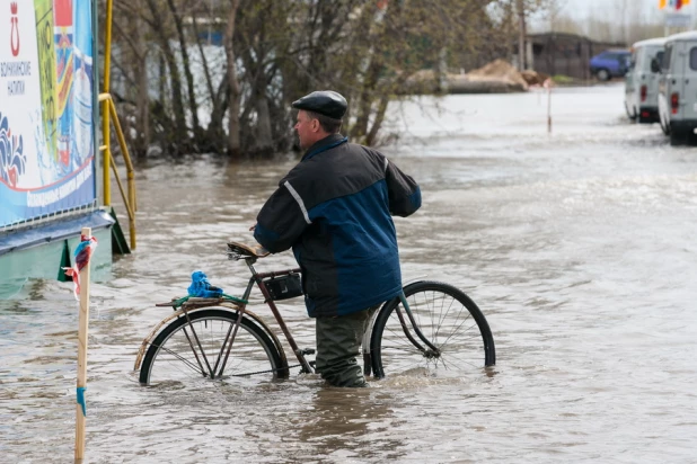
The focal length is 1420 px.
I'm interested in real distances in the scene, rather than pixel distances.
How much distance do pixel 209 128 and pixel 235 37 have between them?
199cm

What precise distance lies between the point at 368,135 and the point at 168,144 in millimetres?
3719

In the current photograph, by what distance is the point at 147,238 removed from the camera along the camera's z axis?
46.6 feet

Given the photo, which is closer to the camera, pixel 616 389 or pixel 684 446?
pixel 684 446

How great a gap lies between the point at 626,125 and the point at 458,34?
33.3 ft

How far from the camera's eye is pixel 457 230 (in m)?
14.6

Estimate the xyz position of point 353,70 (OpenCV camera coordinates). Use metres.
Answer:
(0.09, -2.83, 24.84)

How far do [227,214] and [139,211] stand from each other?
1.17 meters

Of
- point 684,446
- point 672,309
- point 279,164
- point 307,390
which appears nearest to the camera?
point 684,446

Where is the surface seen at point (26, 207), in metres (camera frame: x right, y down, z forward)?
(-2.30, -0.17, 10.15)

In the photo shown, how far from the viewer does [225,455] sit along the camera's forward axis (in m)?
5.95

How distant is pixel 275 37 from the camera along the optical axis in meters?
25.2

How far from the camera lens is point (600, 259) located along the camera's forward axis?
1209 centimetres

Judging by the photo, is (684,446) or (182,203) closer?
(684,446)

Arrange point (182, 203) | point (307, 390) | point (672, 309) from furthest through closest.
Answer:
point (182, 203) > point (672, 309) > point (307, 390)

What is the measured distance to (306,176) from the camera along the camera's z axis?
6.71 m

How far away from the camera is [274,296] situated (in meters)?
7.07

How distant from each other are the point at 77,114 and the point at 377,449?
5.99 m

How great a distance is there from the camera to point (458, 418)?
260 inches

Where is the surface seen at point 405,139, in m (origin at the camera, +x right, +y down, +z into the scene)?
(1.18, -1.92, 29.33)

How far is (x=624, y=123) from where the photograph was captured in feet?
115

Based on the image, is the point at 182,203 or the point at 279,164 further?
the point at 279,164

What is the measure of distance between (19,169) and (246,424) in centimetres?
413
